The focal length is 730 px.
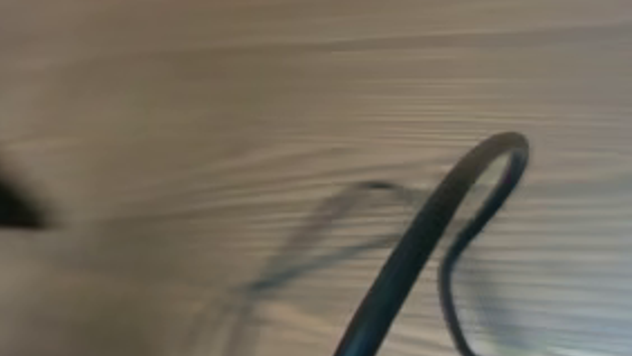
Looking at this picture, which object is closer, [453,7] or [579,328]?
[579,328]

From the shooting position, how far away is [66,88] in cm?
71.6

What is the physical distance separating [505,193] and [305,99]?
0.182 meters

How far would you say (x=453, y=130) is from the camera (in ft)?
1.612

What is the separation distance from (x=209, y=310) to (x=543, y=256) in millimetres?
234

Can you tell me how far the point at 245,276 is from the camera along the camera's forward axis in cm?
51.5

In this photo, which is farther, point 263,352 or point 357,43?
point 357,43

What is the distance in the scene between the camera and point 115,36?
0.714 meters

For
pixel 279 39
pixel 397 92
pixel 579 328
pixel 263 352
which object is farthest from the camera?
pixel 279 39

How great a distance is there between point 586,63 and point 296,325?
9.96 inches

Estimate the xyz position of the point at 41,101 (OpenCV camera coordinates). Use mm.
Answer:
(-270, -74, 724)

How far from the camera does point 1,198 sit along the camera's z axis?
346mm

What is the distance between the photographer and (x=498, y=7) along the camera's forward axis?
521 millimetres

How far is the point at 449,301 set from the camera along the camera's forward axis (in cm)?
43.7

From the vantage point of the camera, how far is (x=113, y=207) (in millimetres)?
610

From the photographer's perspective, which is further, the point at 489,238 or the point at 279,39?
the point at 279,39

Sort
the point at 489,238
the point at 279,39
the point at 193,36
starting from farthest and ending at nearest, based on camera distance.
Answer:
the point at 193,36, the point at 279,39, the point at 489,238

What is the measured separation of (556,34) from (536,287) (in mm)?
177

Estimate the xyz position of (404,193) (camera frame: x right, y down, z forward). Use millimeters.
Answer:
(59, 11, 486)

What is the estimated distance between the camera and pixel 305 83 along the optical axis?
57.2 cm

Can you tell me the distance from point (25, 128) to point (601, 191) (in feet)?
1.771

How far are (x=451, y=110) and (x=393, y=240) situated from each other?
0.327 ft

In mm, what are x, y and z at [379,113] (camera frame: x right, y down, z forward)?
(46, -46, 527)
